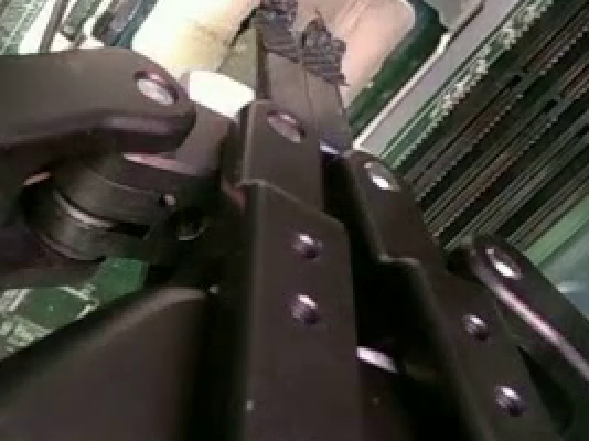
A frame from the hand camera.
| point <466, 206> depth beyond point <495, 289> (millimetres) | 83 |
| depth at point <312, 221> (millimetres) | 100 |
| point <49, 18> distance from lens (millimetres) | 163 |
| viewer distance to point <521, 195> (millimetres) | 199 |
